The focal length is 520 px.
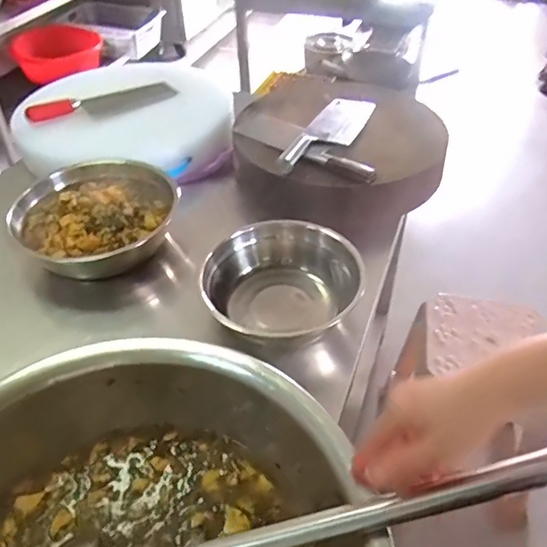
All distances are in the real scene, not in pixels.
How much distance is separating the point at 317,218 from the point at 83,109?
0.538 metres

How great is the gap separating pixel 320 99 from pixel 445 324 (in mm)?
564

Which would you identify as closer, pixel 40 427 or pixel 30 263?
pixel 40 427

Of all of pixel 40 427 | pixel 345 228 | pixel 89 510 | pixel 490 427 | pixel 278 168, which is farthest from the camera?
pixel 345 228

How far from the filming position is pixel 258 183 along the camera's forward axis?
1.015 metres

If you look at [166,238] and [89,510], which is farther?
[166,238]

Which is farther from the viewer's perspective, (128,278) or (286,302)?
(128,278)

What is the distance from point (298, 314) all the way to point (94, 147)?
0.615m

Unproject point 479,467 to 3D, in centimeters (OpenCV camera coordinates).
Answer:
(15.7, 14.8, 40.0)

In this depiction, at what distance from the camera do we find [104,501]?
1.716 feet

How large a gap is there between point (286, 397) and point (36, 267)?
0.506 metres

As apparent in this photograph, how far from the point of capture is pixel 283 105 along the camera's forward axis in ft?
3.591

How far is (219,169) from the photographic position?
1.058 metres

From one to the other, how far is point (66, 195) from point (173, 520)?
564 millimetres

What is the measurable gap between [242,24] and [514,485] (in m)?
1.934

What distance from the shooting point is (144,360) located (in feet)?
1.776

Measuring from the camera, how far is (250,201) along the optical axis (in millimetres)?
1037

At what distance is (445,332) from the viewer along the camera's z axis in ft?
3.795

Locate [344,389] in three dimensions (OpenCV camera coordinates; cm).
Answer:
(10.9, 17.8, 80.5)

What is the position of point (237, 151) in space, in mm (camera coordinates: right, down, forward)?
(-67, -225, 971)

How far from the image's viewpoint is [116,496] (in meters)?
0.526

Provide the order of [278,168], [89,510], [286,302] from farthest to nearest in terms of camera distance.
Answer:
[278,168] → [286,302] → [89,510]

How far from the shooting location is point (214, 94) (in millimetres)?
1148
